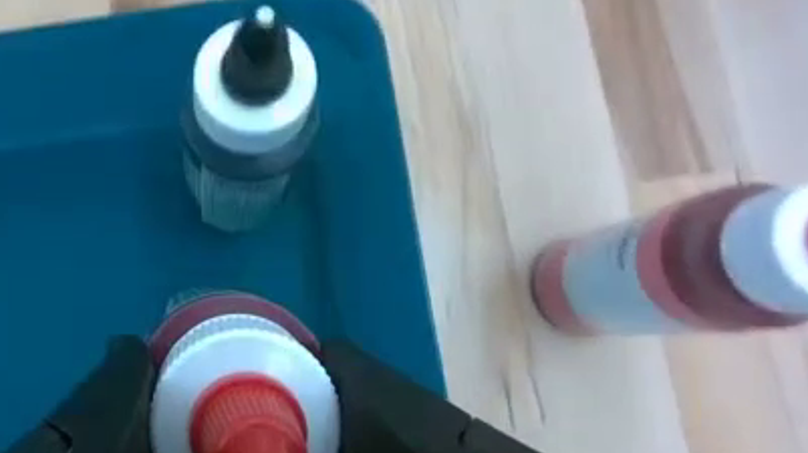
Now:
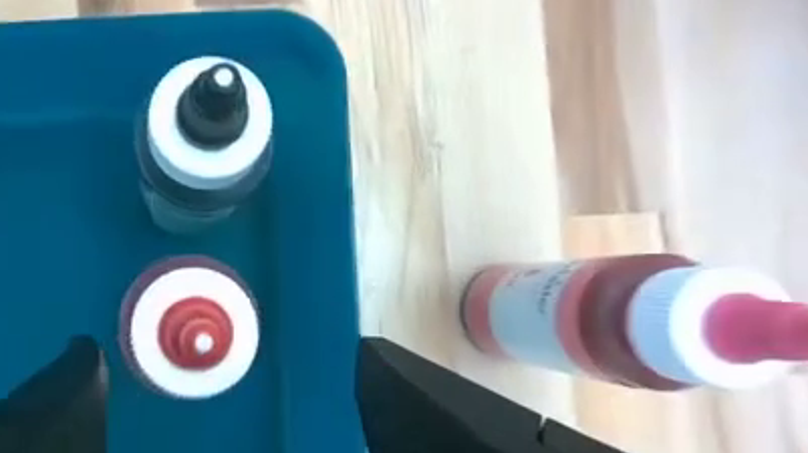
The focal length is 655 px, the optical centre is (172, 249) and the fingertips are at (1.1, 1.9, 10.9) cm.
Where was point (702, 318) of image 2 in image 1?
[802, 237]
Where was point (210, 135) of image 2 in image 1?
[256, 87]
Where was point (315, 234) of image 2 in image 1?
[370, 208]
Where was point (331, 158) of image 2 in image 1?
[379, 125]
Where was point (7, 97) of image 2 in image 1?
[49, 111]
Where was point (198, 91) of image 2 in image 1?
[241, 36]
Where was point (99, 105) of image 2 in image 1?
[141, 114]
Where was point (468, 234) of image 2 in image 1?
[529, 210]
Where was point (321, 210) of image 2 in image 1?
[374, 182]
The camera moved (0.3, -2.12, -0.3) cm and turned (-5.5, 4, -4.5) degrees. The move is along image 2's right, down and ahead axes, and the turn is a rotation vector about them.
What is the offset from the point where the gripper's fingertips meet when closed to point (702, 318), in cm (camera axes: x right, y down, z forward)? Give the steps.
Match in image 1: (802, 237)
Lens distortion: small
With the camera's turn undone = (802, 237) rotated by (5.5, -4, 4.5) degrees = (722, 222)
Shift in y = 222 - 318 = -96 px
Pixels from centre = 222 - 249 = -27 px
Depth = (focal length * move down - pixels from centre * move ahead) / shift = (655 * (-2.12) - (-27) * (-0.3)) / (-96) = (-1388.6 - 8.1) / (-96) = -1396.7 / (-96) = 14.5 cm
Right of the camera ~ 11.9 cm
Down from the camera ~ 1.5 cm
From the fingertips = (right, down, depth) - fingertips = (11.9, 1.5, 14.5) - (1.1, 1.9, 10.9) = (10.8, -0.4, 3.6) cm
Would the fingertips close on that exact spot? no
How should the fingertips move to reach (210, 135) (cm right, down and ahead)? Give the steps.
Match in image 1: (256, 87)
Lens distortion: small
With the camera's turn undone = (256, 87) rotated by (5.5, -4, 4.5) degrees = (227, 25)
Shift in y = 25 - 135 = -110 px
Pixels from centre = 25 - 249 = -224 px
Depth = (focal length * move down - pixels from centre * move ahead) / shift = (655 * (-2.12) - (-224) * (-0.3)) / (-110) = (-1388.6 - 67.2) / (-110) = -1455.8 / (-110) = 13.2 cm
Right of the camera = (x - centre x) * depth / focal length = (210 - 172) * 13.2 / 655 = 0.8 cm
Down from the camera = (y - centre y) * depth / focal length = (135 - 249) * 13.2 / 655 = -2.3 cm
From the fingertips = (right, down, depth) - fingertips = (0.8, -2.3, 13.2) - (1.1, 1.9, 10.9) = (-0.3, -4.2, 2.3) cm
Would the fingertips close on that exact spot? no
